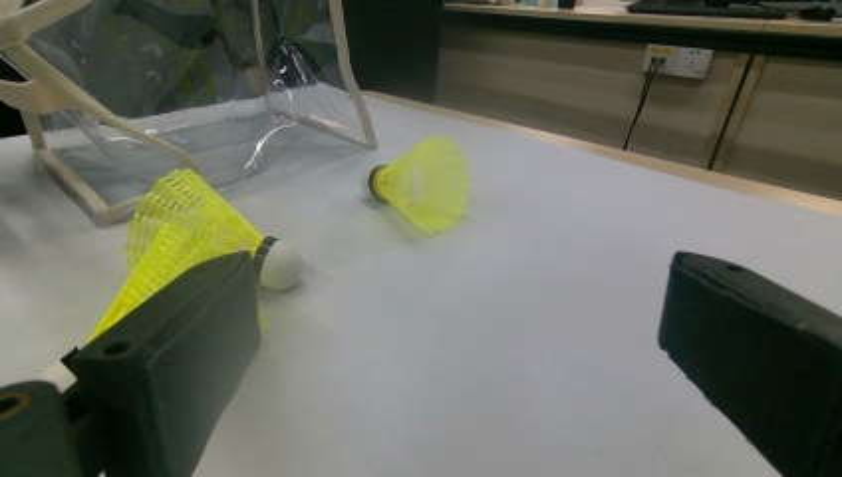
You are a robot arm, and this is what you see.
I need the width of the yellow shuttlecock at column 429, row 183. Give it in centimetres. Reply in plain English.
Around 5.8 cm, I'd say.
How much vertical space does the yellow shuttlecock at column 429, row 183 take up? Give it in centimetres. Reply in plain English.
It's 5.0 cm tall.
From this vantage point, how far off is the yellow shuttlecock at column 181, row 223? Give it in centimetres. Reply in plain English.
About 21.4 cm.
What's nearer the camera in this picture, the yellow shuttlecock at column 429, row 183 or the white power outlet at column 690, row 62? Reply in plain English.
The yellow shuttlecock is nearer the lens.
